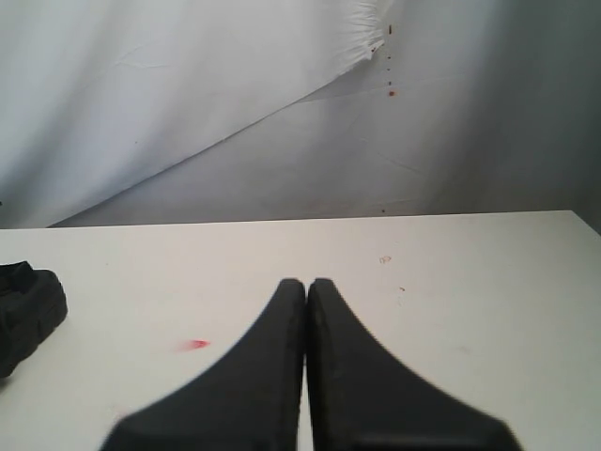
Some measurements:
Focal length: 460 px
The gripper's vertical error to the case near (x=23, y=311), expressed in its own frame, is 0.16 meters down.
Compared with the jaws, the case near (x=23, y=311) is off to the left.
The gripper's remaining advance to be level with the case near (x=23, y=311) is 0.27 meters.
